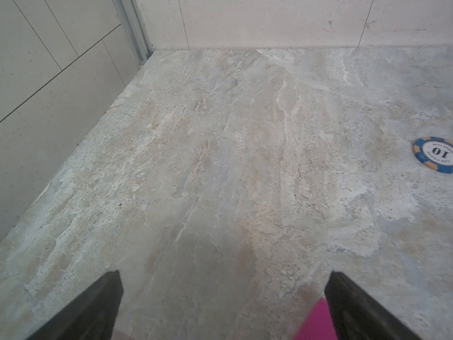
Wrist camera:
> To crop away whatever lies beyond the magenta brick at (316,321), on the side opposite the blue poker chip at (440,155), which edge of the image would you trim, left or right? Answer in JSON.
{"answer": "left"}
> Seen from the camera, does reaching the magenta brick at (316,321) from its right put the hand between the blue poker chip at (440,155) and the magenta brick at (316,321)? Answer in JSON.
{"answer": "yes"}
